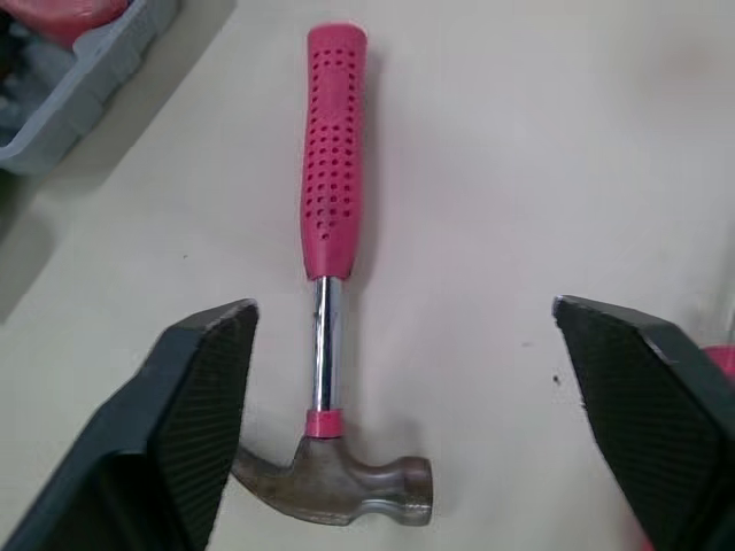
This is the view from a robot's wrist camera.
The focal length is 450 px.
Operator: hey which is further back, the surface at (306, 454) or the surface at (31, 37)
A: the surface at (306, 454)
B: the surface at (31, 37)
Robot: B: the surface at (31, 37)
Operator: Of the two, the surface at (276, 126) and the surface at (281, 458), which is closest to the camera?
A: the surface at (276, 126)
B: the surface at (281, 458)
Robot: B: the surface at (281, 458)
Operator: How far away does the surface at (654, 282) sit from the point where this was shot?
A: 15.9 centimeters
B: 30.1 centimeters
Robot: A: 15.9 centimeters
